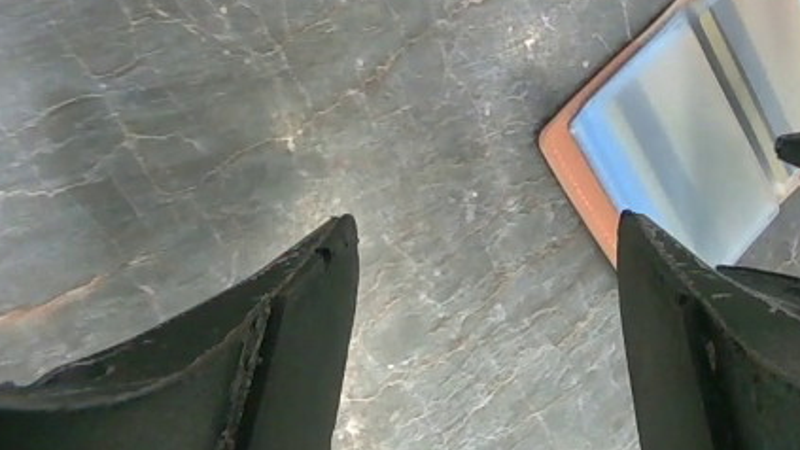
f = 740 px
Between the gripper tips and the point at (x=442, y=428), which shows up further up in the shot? the gripper tips
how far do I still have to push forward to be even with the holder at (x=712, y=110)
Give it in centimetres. 11.4
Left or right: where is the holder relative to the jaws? right
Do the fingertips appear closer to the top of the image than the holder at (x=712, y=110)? no
